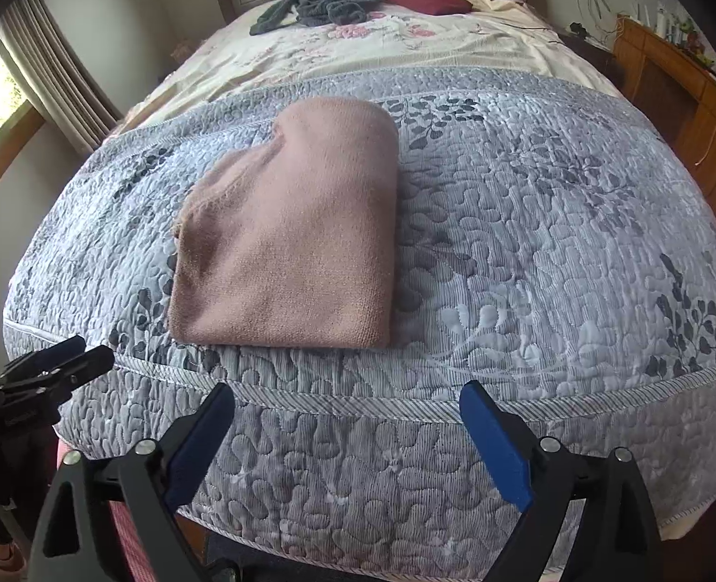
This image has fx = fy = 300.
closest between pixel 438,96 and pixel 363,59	Pixel 438,96
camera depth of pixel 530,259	242 millimeters
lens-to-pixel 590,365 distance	181 millimeters
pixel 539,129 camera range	321 millimeters
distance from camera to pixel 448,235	265 millimeters
